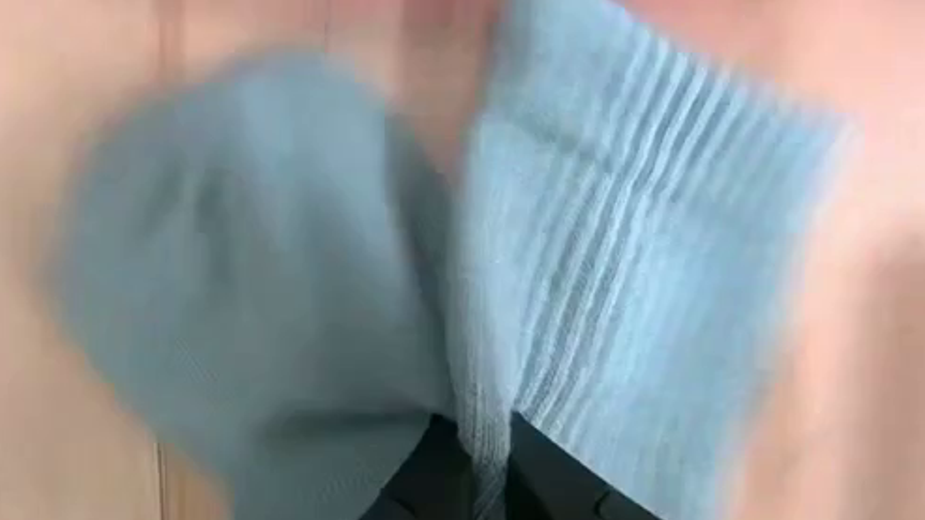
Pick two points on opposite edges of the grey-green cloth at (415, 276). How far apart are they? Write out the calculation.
Real size ≈ 14.5 cm
Opposite edges: (105, 139), (738, 419)
Size in pixels = sqrt((738 - 105)^2 + (419 - 139)^2) = 692 px
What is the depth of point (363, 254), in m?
0.11
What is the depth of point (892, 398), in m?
0.13
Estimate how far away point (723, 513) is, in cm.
13.3
